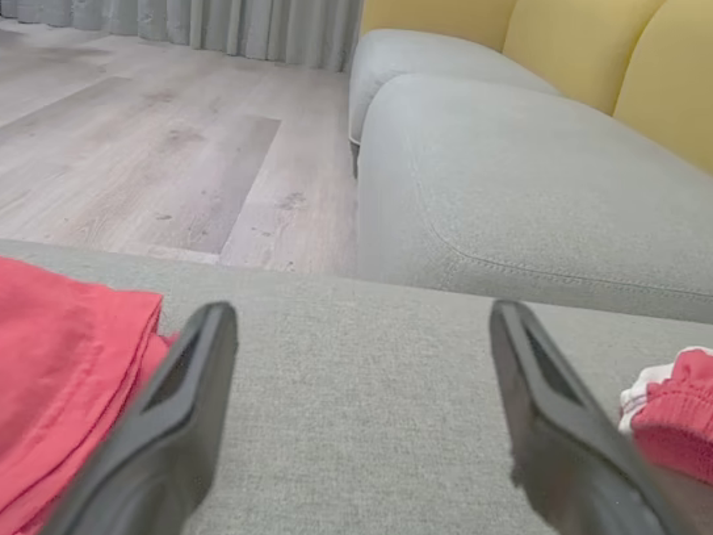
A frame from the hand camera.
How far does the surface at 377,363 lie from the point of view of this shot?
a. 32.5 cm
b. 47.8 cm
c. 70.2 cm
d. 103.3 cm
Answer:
a.
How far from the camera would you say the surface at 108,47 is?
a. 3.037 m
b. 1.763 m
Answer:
a.
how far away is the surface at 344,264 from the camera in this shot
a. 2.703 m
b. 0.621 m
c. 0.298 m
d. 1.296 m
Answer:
d.
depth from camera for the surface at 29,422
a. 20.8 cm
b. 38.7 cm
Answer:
a.
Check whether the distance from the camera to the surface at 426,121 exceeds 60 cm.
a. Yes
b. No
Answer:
a.
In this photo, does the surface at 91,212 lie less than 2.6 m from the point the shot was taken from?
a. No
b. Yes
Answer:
b.
